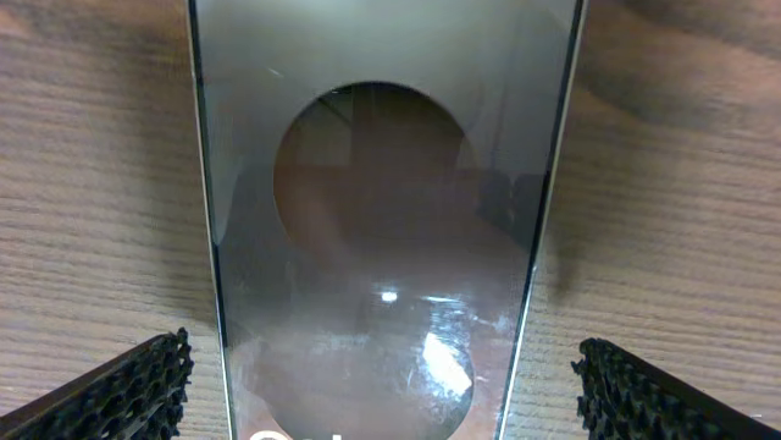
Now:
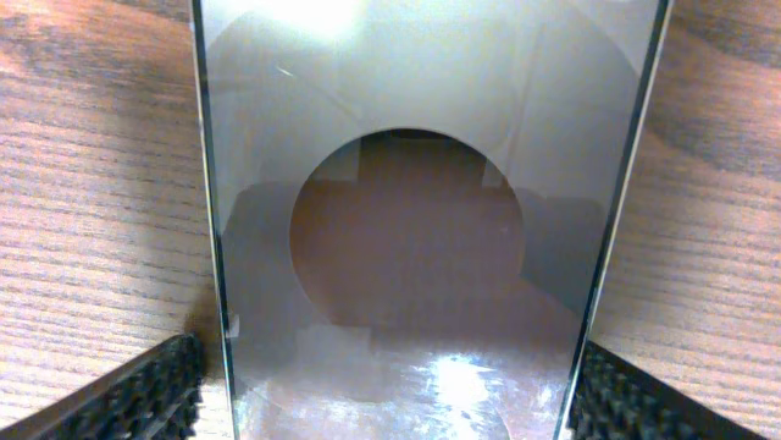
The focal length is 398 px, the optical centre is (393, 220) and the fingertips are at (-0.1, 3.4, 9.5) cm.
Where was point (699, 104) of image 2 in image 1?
[625, 64]
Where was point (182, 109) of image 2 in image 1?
[174, 69]
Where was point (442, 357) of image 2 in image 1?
[410, 293]
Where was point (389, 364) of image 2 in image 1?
[364, 300]
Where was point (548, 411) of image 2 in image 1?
[504, 337]
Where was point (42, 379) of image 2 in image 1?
[45, 327]
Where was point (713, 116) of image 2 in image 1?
[636, 76]
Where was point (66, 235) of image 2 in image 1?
[67, 187]
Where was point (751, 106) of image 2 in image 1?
[667, 66]
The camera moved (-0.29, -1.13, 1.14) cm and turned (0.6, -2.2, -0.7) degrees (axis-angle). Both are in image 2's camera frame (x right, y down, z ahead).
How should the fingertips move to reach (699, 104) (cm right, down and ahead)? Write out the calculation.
Same point in image 1: (625, 64)
Lens distortion: small
Corrected for the turn = (625, 64) rotated by (-0.6, 2.2, 0.7) degrees = (647, 68)
Shift in x = 647 - 699 = -52 px
Pixels from centre = 647 - 393 = 254 px
Depth = (focal length × move right - pixels from centre × move ahead) / shift = (398 × (-0.29) - 254 × 1.14) / (-52) = (-115.42 - 289.56) / (-52) = -404.98 / (-52) = 7.8 cm
Right of the camera = (x - centre x) × depth / focal length = (699 - 393) × 7.8 / 398 = 6.0 cm
Down from the camera = (y - centre y) × depth / focal length = (104 - 220) × 7.8 / 398 = -2.3 cm
Offset = (right, down, depth) - fingertips = (6.0, -2.3, 7.8) - (-0.1, 3.4, 9.5) = (6.1, -5.7, -1.7) cm
Between the fingers? no
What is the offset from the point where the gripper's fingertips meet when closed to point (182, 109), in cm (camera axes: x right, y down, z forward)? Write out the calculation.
Same point in image 1: (174, 69)
Lens distortion: small
Corrected for the turn = (174, 69) rotated by (-0.6, 2.2, 0.7) degrees = (196, 74)
Shift in y = 74 - 109 = -35 px
Pixels from centre = 74 - 220 = -146 px
Depth = (focal length × move down - pixels from centre × move ahead) / shift = (398 × (-1.13) - (-146) × 1.14) / (-35) = (-449.74 - (-166.44)) / (-35) = -283.3 / (-35) = 8.1 cm
Right of the camera = (x - centre x) × depth / focal length = (182 - 393) × 8.1 / 398 = -4.3 cm
Down from the camera = (y - centre y) × depth / focal length = (109 - 220) × 8.1 / 398 = -2.3 cm
Offset = (right, down, depth) - fingertips = (-4.3, -2.3, 8.1) - (-0.1, 3.4, 9.5) = (-4.2, -5.7, -1.4) cm
Between the fingers? no
